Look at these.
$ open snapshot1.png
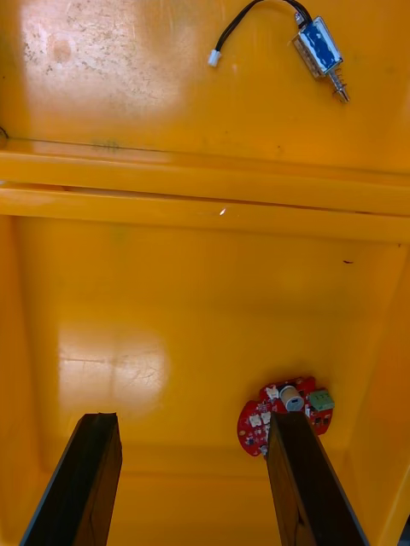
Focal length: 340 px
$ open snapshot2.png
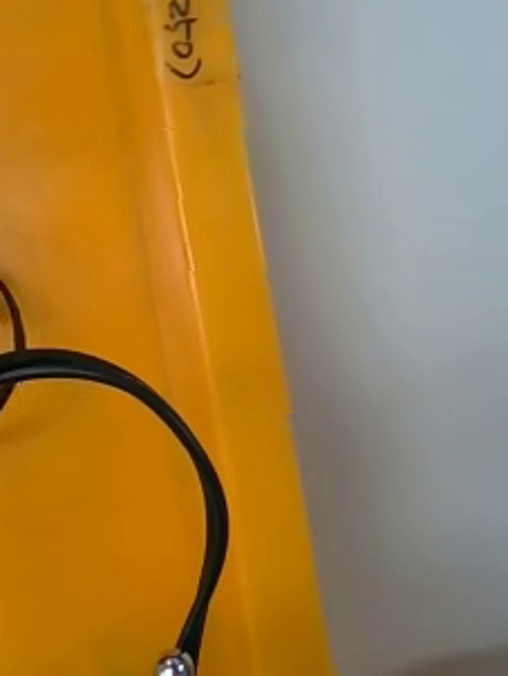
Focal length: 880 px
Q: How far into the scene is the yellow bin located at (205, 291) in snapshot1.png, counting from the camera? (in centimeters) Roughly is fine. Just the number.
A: 27
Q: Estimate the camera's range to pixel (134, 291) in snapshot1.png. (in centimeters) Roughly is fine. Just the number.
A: 27
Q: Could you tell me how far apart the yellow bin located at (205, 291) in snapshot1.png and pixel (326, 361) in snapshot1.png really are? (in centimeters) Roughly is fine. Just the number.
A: 13
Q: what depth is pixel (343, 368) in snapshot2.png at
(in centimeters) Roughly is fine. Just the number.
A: 24
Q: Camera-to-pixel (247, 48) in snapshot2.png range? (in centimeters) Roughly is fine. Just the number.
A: 24
